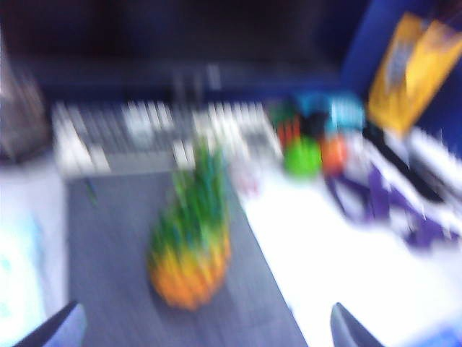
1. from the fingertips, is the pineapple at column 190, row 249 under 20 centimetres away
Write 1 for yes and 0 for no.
0
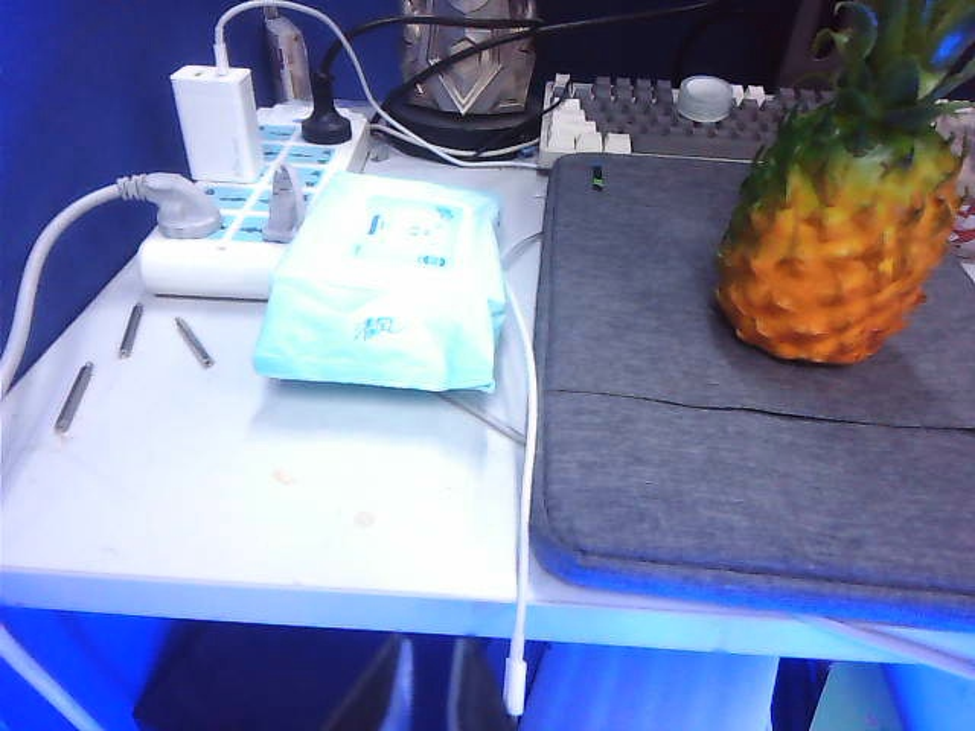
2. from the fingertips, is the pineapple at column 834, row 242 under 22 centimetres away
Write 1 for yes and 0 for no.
0
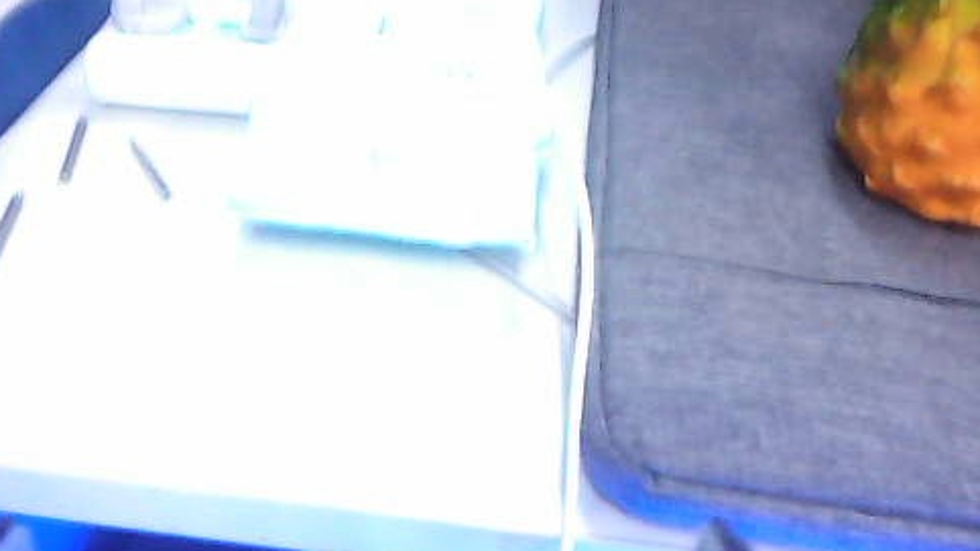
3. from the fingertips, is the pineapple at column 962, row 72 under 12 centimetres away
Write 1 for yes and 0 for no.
0
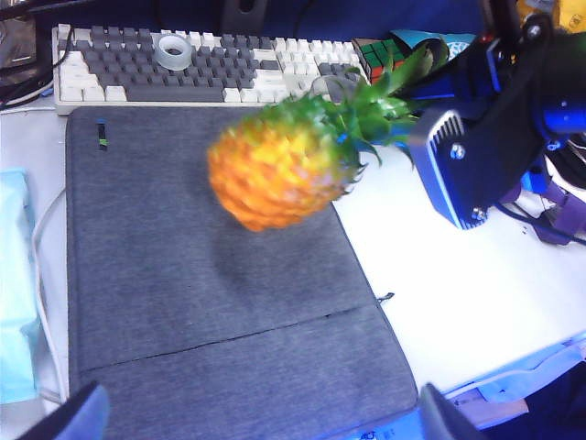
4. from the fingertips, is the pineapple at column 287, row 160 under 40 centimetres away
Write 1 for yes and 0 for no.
1
